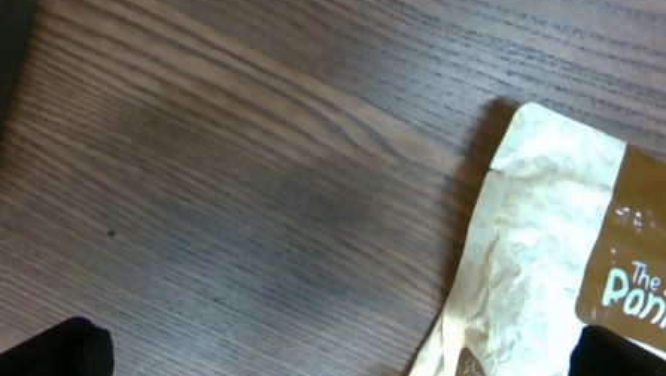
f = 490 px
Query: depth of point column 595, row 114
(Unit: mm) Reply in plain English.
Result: Depth: 193 mm.
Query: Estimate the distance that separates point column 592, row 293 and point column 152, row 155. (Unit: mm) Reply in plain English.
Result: Estimated: 178 mm.
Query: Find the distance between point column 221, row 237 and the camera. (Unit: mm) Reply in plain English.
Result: I'd say 210 mm.
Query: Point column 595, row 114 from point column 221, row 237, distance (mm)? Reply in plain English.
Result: approx 163 mm
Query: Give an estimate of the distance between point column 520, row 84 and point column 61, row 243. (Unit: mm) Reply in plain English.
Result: My estimate is 206 mm.
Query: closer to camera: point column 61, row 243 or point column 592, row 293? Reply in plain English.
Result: Point column 592, row 293, I think.
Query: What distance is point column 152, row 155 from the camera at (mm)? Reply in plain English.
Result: Point column 152, row 155 sits about 202 mm away.
